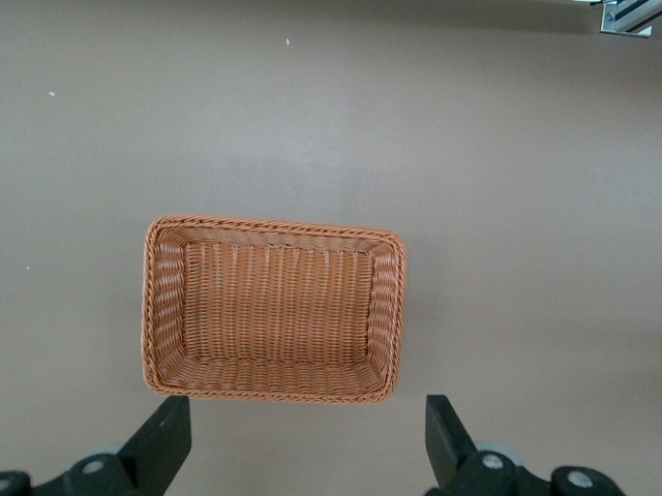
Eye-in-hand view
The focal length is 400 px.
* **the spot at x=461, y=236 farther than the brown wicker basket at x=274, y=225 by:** 0.082 meters
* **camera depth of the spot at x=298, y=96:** 0.572 meters
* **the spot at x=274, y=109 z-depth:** 0.571 meters
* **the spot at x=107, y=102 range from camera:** 0.553 meters
